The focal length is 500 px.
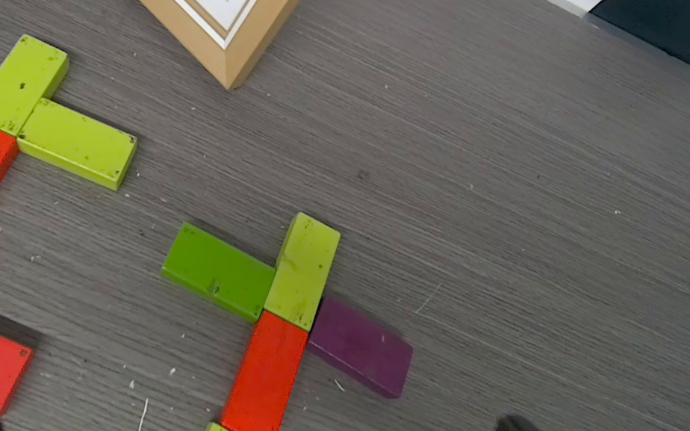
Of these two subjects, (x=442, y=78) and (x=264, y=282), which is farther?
(x=442, y=78)

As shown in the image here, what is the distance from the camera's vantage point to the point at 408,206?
0.353m

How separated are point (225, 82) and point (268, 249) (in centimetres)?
10.3

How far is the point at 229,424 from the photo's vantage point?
0.256 metres

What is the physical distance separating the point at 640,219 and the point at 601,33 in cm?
17.9

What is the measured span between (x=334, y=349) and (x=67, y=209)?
0.550ft

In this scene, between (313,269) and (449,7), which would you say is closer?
(313,269)

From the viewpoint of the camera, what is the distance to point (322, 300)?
299mm

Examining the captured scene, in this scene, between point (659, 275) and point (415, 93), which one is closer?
point (415, 93)

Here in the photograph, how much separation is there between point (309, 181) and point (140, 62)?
136mm

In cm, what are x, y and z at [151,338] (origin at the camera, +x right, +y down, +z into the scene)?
(-10.5, 6.1, 26.3)

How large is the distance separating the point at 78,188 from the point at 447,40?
31.1 centimetres

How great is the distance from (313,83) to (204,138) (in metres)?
0.093

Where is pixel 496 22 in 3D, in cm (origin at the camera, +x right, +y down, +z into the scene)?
(13.0, -16.1, 45.8)

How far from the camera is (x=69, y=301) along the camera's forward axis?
25.3 cm

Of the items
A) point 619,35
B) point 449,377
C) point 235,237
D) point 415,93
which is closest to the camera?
point 235,237

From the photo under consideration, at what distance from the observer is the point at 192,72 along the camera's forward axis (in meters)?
0.321

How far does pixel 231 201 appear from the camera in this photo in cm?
30.4

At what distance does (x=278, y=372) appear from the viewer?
0.271m

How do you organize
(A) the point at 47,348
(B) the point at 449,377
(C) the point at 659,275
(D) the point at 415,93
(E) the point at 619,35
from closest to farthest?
(A) the point at 47,348
(B) the point at 449,377
(D) the point at 415,93
(C) the point at 659,275
(E) the point at 619,35

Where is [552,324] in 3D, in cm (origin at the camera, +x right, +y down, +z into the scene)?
(13.1, 6.4, 36.7)

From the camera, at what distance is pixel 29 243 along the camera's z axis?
25.3 cm

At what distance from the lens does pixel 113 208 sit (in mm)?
275
